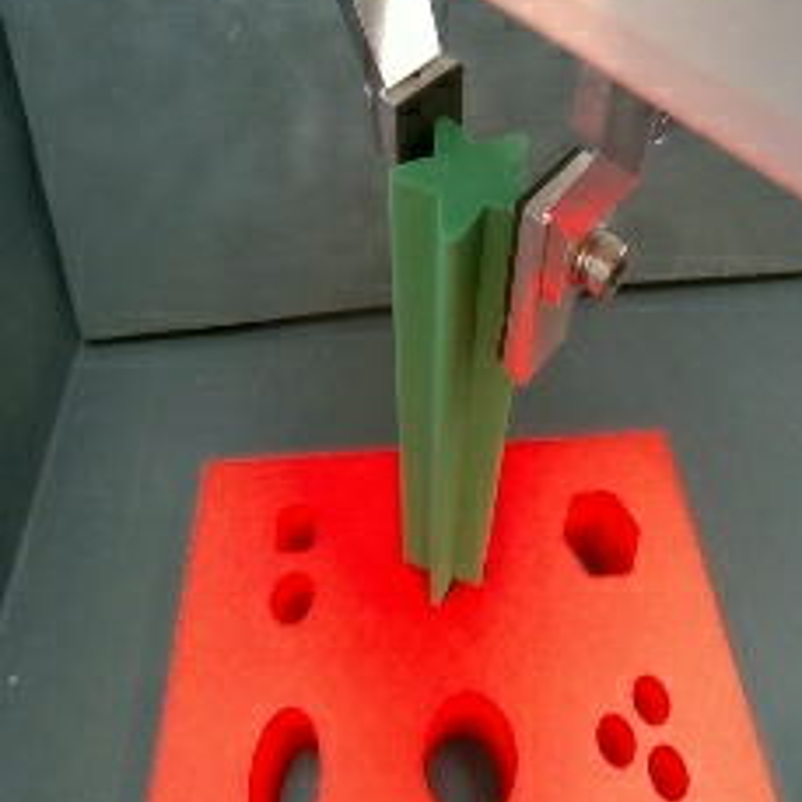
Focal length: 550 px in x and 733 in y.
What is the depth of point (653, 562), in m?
0.244
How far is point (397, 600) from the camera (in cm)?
23.4
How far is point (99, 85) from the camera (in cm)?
33.7
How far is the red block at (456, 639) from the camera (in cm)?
22.8
